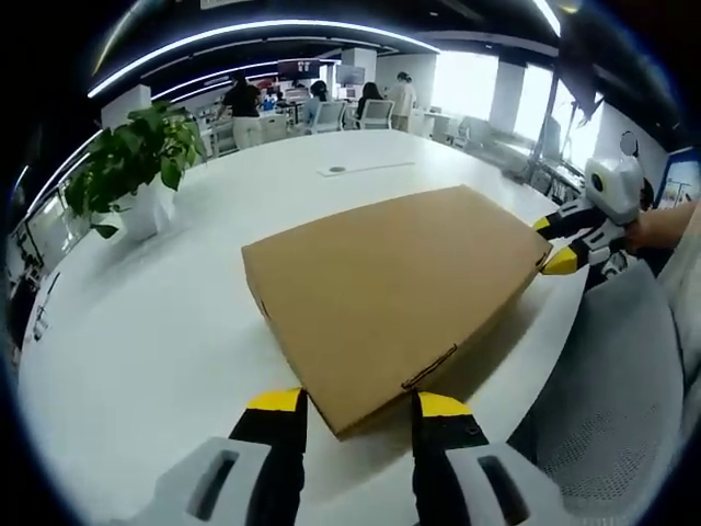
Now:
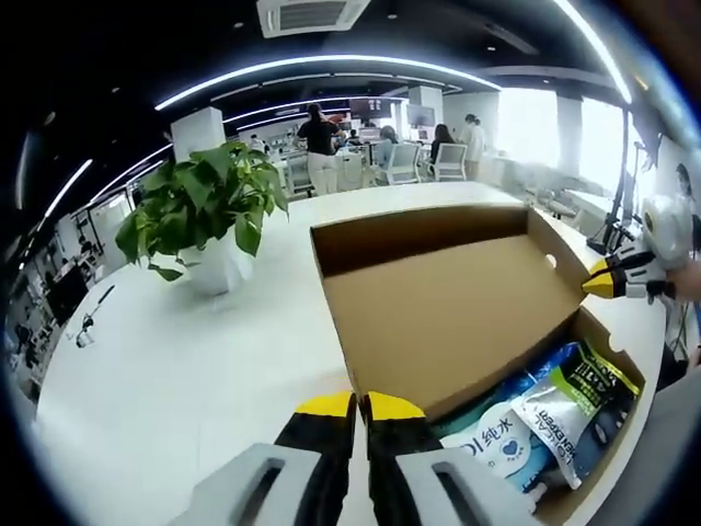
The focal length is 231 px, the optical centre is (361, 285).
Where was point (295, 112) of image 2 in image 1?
[223, 80]
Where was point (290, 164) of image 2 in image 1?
[216, 131]
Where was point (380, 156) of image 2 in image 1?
[306, 114]
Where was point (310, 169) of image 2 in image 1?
[235, 133]
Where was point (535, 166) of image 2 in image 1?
[466, 121]
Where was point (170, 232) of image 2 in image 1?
[109, 182]
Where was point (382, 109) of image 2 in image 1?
[311, 70]
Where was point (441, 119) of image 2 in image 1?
[373, 79]
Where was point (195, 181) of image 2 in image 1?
[131, 134]
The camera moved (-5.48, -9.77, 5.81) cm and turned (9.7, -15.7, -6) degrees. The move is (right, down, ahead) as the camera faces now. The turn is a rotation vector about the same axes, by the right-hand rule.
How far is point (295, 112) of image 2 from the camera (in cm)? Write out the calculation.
Same point in image 1: (223, 80)
Lens distortion: too large to triangulate
Depth by eye ≈ 454.4 cm
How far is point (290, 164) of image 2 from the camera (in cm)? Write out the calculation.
Same point in image 1: (216, 131)
Lens distortion: too large to triangulate
Depth by eye ≈ 254.7 cm
